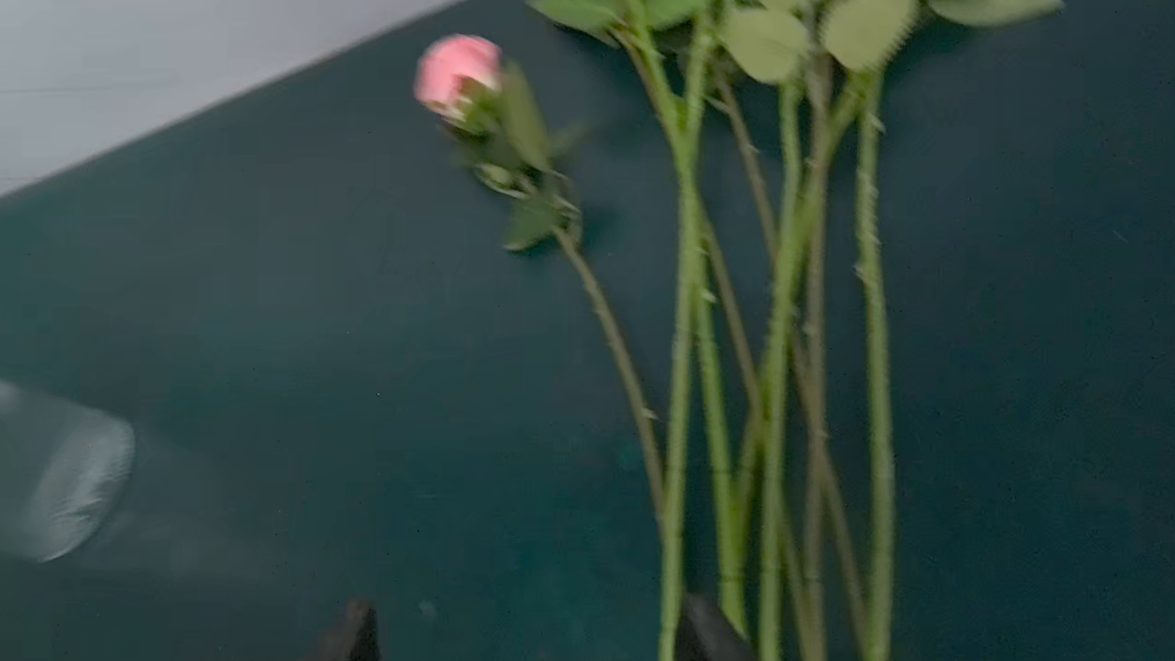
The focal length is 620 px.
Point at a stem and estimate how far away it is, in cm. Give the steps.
Position in the image: (570, 248)
Edges: (574, 240), (664, 492)
Size in the image = sqrt((664 - 574)^2 + (492 - 240)^2) = 268 px
Real size ≈ 13.2 cm
Distance = focal length * real size / size in the image = 620 * 13.2 / 268 = 30.5 cm
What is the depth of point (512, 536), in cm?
27.2
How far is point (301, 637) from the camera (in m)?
0.29
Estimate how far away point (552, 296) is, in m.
0.33
